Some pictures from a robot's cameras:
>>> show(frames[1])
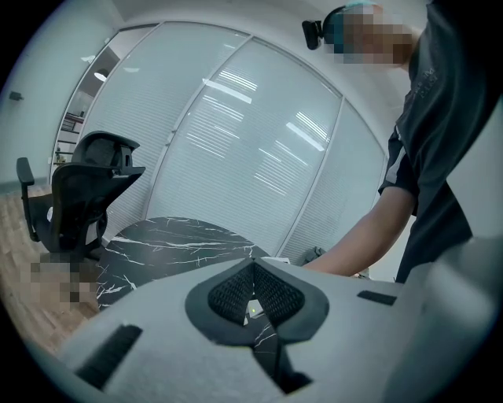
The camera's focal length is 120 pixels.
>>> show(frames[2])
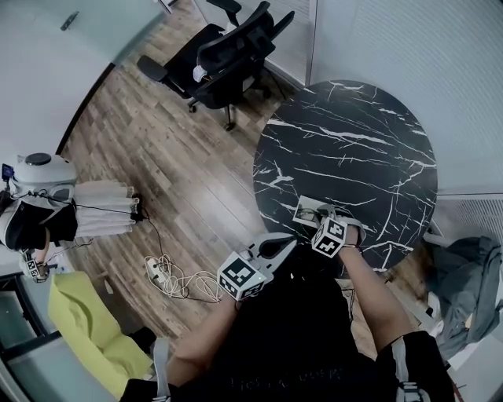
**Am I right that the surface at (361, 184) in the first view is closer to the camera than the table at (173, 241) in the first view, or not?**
no

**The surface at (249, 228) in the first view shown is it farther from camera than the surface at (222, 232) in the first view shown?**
yes

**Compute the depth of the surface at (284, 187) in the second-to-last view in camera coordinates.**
88.0 centimeters

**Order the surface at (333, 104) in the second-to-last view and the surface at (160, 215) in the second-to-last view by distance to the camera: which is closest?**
the surface at (160, 215) in the second-to-last view

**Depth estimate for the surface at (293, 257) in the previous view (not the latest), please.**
103.2 centimeters

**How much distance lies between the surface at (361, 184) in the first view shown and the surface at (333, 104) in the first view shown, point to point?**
91.2 centimeters

